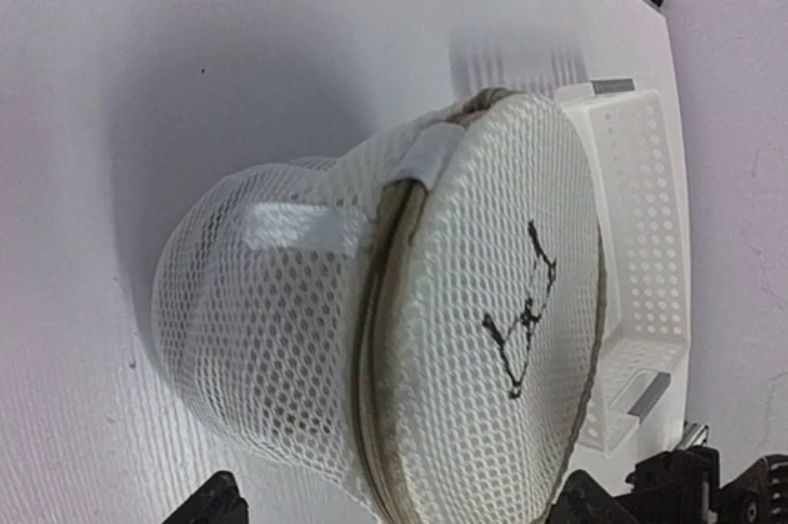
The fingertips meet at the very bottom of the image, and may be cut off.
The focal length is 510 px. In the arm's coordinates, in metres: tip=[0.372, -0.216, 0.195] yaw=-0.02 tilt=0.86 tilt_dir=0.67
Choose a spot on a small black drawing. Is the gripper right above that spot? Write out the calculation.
Small black drawing: pixel (529, 317)
Spot straight below the gripper: (163, 365)
Gap right in the picture ≈ 0.084 m
Gap up in the picture ≈ 0.031 m
Picture right, in the arm's axes = (cos(yaw), sin(yaw)) = (cos(-0.02), sin(-0.02)) = (1.000, -0.020)
Picture up, in the arm's axes = (-sin(yaw), cos(yaw)) = (0.020, 1.000)
Move = gap right · picture right + gap up · picture up = 0.084 · (1.000, -0.020) + 0.031 · (0.020, 1.000) = (0.085, 0.029) m
Goal = tip + move = (0.372, -0.216) + (0.085, 0.029) = (0.457, -0.187) m
Length of the move = √(0.085² + 0.029²) = 0.090 m
Lined up (within 0.02 m)? 0.090 ≥ 0.02, so no
